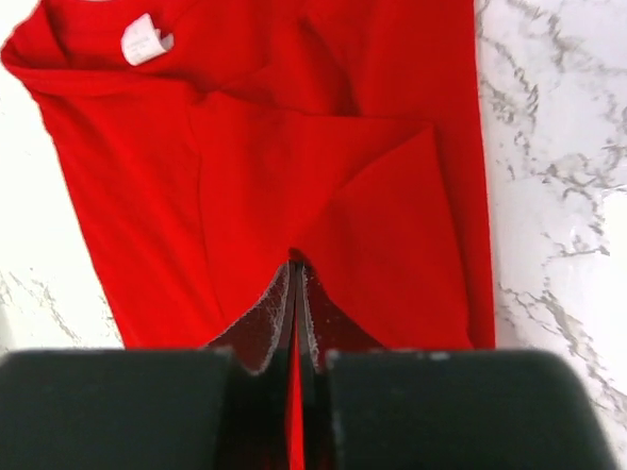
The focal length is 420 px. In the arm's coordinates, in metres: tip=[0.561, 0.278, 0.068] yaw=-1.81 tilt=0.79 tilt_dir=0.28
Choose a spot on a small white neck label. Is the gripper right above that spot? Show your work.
Small white neck label: pixel (144, 44)
Spot straight below the gripper: (331, 250)
Error right in the image ≈ -0.102 m
Error up in the image ≈ 0.093 m
Image right, in the arm's axes = (cos(yaw), sin(yaw)) = (cos(-1.81), sin(-1.81)) = (-0.237, -0.972)
Image up, in the arm's axes = (-sin(yaw), cos(yaw)) = (0.972, -0.237)
Move = error right × image right + error up × image up = -0.102 × (-0.237, -0.972) + 0.093 × (0.972, -0.237) = (0.115, 0.077) m
New position = tip + move = (0.561, 0.278) + (0.115, 0.077) = (0.676, 0.355) m
Distance to move = √(0.115² + 0.077²) = 0.138 m
Lined up (within 0.02 m)? 0.138 ≥ 0.02, so no
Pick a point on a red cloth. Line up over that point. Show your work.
Red cloth: pixel (304, 121)
Spot straight below the gripper: (331, 250)
Error right in the image ≈ -0.010 m
Error up in the image ≈ 0.054 m
Image right, in the arm's axes = (cos(yaw), sin(yaw)) = (cos(-1.81), sin(-1.81)) = (-0.237, -0.972)
Image up, in the arm's axes = (-sin(yaw), cos(yaw)) = (0.972, -0.237)
Move = error right × image right + error up × image up = -0.010 × (-0.237, -0.972) + 0.054 × (0.972, -0.237) = (0.055, -0.003) m
New position = tip + move = (0.561, 0.278) + (0.055, -0.003) = (0.616, 0.275) m
Distance to move = √(0.055² + (-0.003)²) = 0.055 m
Lined up to begin with (within 0.02 m)? 0.055 ≥ 0.02, so no
